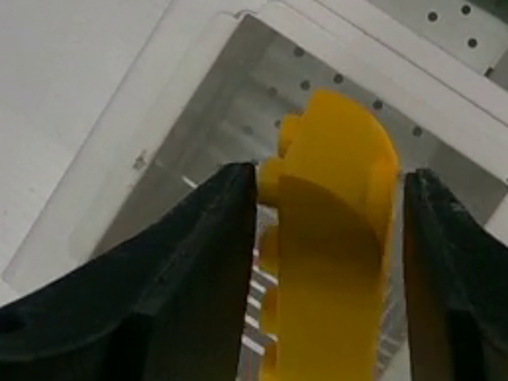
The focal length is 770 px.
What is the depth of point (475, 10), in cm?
27.9
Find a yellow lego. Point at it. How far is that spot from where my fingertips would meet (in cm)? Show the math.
Where the fingertips would meet: pixel (324, 182), depth ≈ 14.9 cm
Yellow lego: pixel (332, 281), depth ≈ 13.6 cm
Ahead = object depth − fingertip depth = 13.6 − 14.9 = -1.3 cm
Right of the fingertips ≈ 0.2 cm
Down from the fingertips ≈ 1.6 cm
Total distance = √(ahead² + right² + down²) = √((-1.3)² + 0.2² + 1.6²) = 2.1 cm
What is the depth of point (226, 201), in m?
0.123
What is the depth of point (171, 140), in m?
0.180
